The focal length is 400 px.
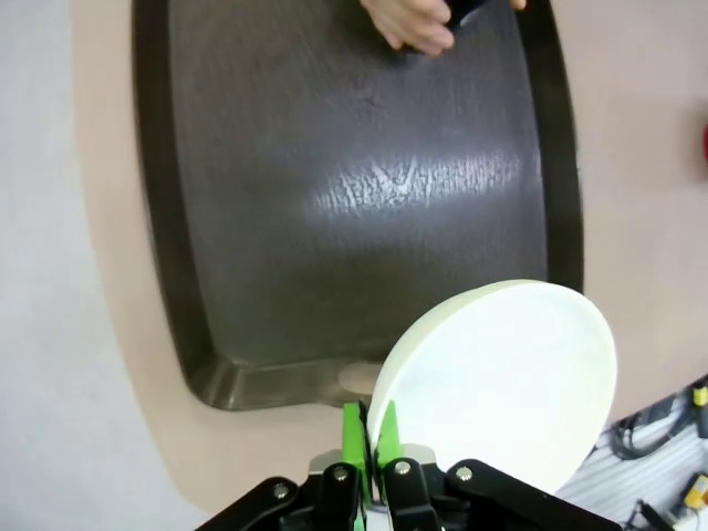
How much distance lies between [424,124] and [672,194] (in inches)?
12.31

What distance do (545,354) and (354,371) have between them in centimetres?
14.9

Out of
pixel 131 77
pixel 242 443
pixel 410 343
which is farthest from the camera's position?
pixel 242 443

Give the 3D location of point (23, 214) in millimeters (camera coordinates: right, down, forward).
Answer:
(-222, -42, 212)

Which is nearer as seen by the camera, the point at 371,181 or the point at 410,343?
the point at 410,343

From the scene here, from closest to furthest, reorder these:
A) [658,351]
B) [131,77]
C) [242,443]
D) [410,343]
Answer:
1. [410,343]
2. [131,77]
3. [242,443]
4. [658,351]

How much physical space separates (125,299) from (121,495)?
18.5cm

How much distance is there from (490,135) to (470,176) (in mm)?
34

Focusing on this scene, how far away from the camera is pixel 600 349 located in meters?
0.136

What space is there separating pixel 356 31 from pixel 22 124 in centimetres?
23.6

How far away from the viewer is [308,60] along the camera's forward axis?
224mm

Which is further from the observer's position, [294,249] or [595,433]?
[294,249]

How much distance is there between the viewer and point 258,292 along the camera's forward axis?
254mm

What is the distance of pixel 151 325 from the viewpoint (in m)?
0.249

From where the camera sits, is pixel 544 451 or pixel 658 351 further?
pixel 658 351

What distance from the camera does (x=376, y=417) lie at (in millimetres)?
120

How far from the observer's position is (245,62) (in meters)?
0.219

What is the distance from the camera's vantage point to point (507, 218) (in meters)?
0.275

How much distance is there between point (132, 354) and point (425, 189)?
0.758ft

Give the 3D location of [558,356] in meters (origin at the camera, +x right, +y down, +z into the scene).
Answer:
(0.085, 0.033, 0.143)

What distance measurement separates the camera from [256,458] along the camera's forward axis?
286mm

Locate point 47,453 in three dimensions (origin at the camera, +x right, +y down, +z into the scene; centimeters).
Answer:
(-25.7, 15.4, 25.2)

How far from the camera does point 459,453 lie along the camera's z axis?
15.7cm
